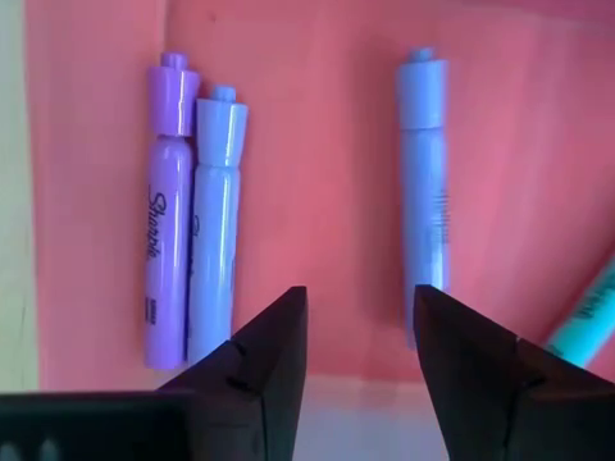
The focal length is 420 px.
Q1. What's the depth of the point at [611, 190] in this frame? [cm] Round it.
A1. 17

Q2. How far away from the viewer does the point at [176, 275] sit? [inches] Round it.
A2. 7

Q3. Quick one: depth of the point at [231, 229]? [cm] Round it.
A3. 16

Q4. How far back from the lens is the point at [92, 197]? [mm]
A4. 175

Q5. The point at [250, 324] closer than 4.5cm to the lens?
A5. no

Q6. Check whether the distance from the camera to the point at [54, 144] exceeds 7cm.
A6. yes

